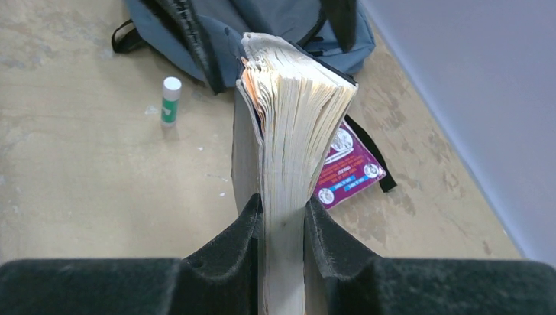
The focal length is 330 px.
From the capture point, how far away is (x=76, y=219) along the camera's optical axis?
363 millimetres

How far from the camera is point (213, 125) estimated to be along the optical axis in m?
0.478

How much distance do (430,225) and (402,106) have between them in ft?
0.802

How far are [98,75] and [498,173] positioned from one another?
692 mm

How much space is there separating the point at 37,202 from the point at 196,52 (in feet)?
1.006

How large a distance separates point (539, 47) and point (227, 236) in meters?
0.633

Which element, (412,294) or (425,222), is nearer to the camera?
(412,294)

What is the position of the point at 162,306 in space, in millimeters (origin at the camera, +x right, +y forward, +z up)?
(-12, 34, -15)

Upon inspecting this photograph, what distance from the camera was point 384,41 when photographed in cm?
75.7

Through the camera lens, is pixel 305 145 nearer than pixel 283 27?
Yes

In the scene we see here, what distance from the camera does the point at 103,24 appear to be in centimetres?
49.9

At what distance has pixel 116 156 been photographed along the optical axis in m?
0.411

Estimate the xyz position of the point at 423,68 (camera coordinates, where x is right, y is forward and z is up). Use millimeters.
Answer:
(313, 705, 191)

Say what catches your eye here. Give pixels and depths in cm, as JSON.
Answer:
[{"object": "book", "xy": [291, 107], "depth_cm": 10.9}, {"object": "glue stick", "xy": [170, 99], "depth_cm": 40.4}, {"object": "student bag", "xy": [264, 0], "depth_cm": 54.2}, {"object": "booklet", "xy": [344, 168], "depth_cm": 48.7}]

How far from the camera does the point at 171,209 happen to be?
402 millimetres

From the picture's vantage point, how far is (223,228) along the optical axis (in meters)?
0.412

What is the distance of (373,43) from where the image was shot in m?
0.616

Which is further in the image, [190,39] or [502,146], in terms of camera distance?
[502,146]
